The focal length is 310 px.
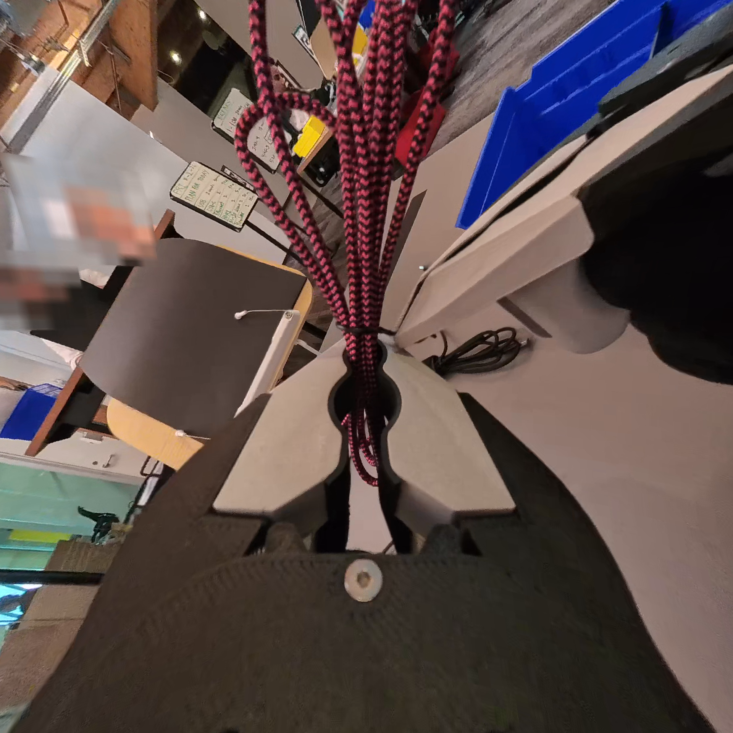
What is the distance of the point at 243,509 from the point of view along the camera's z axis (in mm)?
64

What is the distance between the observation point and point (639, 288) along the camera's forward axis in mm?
93

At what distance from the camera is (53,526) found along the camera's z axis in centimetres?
360.3

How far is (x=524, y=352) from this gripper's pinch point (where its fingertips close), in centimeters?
24.9

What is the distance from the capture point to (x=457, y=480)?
0.07 meters

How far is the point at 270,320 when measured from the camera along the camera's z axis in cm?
46.3

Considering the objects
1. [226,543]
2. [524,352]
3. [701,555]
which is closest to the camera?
[226,543]

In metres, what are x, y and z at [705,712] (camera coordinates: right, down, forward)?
(0.183, 0.186, 0.166)

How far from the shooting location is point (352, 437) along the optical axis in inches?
5.56

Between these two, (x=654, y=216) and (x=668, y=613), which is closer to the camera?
(x=654, y=216)

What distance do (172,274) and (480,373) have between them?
51.7 centimetres

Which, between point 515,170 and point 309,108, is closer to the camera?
point 309,108

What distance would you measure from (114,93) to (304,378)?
768.4cm

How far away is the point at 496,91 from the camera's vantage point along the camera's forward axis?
6.636 ft

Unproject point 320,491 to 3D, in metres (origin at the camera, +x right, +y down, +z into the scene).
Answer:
(-0.010, 0.028, 0.068)

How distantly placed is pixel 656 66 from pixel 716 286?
7.7 centimetres

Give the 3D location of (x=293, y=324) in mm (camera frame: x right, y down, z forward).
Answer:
(-108, -62, 453)

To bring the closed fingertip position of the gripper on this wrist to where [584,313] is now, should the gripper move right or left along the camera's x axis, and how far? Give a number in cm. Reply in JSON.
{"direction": "right", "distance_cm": 7.1}

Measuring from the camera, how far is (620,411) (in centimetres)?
24.7

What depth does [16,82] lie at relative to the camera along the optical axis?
276.2 centimetres

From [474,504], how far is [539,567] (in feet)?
0.05

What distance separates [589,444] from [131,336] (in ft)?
2.09

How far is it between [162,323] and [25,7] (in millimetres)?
3594

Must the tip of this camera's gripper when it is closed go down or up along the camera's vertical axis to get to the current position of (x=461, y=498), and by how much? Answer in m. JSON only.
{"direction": "down", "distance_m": 0.043}

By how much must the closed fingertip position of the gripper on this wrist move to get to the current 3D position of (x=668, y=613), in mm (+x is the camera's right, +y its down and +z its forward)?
(185, 167, 37)

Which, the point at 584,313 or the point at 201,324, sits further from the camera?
the point at 201,324

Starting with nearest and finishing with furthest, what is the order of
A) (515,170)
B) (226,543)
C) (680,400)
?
1. (226,543)
2. (680,400)
3. (515,170)
